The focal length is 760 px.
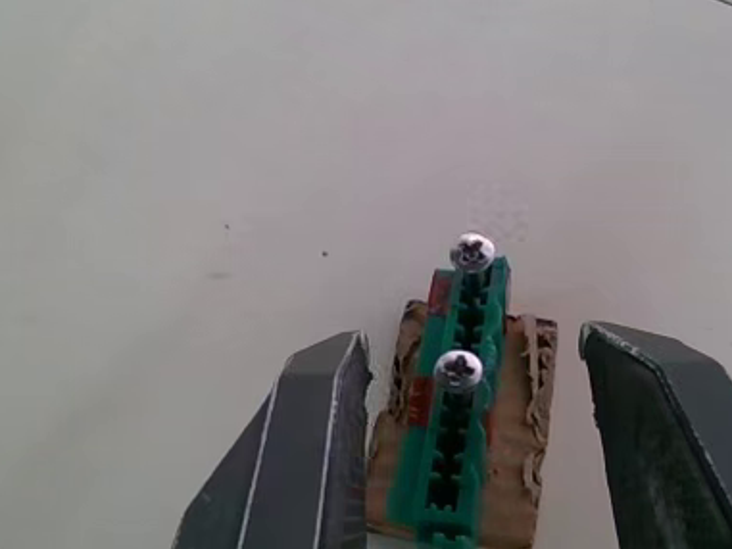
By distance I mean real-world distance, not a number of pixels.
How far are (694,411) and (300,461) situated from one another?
3.7 cm

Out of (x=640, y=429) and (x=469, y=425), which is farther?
(x=469, y=425)

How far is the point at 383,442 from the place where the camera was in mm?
125

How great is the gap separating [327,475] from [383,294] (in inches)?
3.18

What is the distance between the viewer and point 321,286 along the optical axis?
0.484ft

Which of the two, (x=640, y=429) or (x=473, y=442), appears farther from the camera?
(x=473, y=442)

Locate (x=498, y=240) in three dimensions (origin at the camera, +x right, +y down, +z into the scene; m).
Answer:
(0.027, -0.007, 0.149)

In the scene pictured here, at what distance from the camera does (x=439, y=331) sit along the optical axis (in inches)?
5.05

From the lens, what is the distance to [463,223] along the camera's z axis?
0.152 m

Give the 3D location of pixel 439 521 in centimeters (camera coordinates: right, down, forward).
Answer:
(1.1, 3.6, 10.6)

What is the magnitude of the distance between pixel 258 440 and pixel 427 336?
61 millimetres

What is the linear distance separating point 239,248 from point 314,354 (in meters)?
0.068

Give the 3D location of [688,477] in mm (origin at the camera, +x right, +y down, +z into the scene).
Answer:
(29, 18, 64)

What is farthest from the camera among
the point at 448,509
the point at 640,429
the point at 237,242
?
the point at 237,242

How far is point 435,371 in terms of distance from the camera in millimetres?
122

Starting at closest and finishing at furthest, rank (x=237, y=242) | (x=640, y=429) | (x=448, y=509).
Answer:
(x=640, y=429) → (x=448, y=509) → (x=237, y=242)

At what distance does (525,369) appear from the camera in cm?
12.9

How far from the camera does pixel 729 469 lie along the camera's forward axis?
0.062 meters

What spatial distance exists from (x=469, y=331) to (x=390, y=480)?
0.029m

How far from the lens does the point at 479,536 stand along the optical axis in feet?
0.365

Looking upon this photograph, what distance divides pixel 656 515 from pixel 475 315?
0.198ft

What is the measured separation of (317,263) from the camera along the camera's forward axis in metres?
0.150
